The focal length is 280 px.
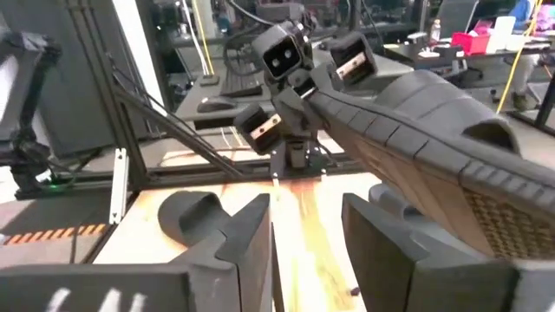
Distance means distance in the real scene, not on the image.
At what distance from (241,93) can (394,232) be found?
972 mm

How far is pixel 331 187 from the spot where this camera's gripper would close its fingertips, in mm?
499

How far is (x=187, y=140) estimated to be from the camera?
0.593m

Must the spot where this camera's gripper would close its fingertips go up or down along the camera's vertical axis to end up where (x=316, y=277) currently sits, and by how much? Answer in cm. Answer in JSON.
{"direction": "down", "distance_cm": 15.7}

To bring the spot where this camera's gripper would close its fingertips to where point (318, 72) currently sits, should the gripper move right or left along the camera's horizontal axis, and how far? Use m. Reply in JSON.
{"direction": "right", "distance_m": 0.032}

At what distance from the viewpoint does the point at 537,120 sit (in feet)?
9.082

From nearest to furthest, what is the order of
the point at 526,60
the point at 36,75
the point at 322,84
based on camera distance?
the point at 322,84
the point at 36,75
the point at 526,60

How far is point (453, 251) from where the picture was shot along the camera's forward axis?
0.062 m

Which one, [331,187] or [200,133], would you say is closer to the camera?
[331,187]

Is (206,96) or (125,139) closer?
(125,139)

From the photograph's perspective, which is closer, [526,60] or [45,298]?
[45,298]

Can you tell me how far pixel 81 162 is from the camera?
8.511 ft

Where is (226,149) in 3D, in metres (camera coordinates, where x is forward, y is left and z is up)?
(0.765, 0.153, 0.019)

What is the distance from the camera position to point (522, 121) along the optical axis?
288.9 centimetres

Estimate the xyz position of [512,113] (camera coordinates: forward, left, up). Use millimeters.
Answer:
(3013, -2489, 463)

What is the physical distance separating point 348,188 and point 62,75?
107.00 inches

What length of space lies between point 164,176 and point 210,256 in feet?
2.145

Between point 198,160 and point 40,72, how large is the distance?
1.209 feet

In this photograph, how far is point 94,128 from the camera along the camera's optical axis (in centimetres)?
256.3

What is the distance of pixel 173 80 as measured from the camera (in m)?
3.505

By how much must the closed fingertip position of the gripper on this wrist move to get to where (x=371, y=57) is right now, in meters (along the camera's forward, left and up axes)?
(0.257, -0.106, 0.148)

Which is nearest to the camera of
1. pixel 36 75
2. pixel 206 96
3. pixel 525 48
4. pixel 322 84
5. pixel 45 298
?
pixel 45 298

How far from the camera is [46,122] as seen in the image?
2.446 metres

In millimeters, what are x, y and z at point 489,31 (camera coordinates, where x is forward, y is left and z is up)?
(2146, -1598, 968)

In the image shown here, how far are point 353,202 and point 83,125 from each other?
10.046 ft

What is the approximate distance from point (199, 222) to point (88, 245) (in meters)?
0.203

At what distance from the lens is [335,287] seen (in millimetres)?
389
